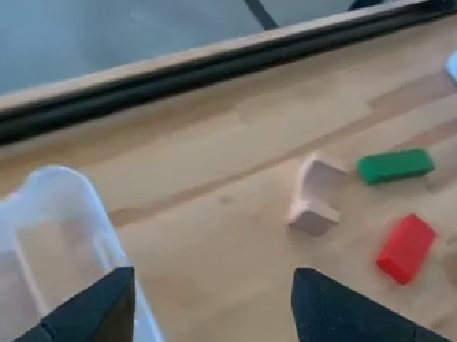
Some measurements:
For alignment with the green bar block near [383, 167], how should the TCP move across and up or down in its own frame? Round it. right: 18 centimeters / down: 4 centimeters
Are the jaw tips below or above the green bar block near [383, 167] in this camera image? below
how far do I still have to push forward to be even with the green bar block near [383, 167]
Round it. ~31 centimeters
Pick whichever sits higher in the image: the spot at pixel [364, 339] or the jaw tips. the jaw tips
